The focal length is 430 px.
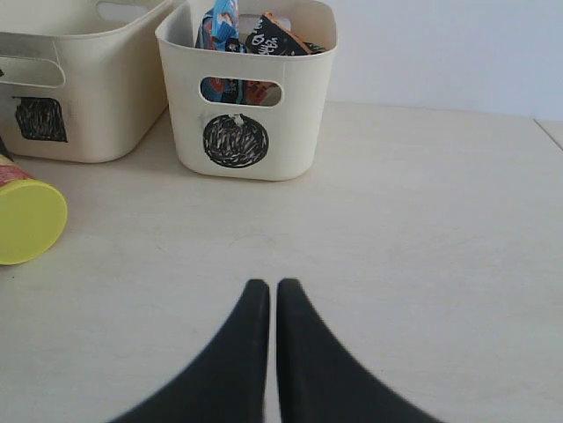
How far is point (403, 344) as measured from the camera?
318 millimetres

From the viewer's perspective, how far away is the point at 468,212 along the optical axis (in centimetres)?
45.2

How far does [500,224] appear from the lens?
0.440 meters

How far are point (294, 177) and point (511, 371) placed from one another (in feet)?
0.890

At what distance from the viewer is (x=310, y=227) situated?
1.371 feet

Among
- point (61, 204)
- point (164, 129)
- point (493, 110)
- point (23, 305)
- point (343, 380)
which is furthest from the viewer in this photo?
point (493, 110)

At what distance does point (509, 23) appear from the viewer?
0.575 metres

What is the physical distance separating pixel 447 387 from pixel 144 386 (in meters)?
0.199

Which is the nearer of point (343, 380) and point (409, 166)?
point (343, 380)

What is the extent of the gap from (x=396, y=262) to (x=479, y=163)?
8.96 inches

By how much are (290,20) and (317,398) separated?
58.8 cm

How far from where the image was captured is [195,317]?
32.6 cm

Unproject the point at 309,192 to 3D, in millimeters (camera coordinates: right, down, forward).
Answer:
(31, -1, 465)

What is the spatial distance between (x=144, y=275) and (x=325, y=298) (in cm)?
14.9

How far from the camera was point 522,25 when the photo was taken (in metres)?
0.576

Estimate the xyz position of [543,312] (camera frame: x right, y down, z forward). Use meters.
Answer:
(0.211, 0.095, 0.351)

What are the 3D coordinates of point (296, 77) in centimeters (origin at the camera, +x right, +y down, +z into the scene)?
(1.5, -10.5, 39.3)

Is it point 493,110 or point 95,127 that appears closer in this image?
point 95,127

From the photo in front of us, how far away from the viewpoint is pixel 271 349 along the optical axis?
10.1 cm

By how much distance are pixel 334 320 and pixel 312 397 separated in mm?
277

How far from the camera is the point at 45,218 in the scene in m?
0.358

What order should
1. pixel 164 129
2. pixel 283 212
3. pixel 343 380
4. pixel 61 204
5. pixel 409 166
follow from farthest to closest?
pixel 164 129
pixel 409 166
pixel 283 212
pixel 61 204
pixel 343 380
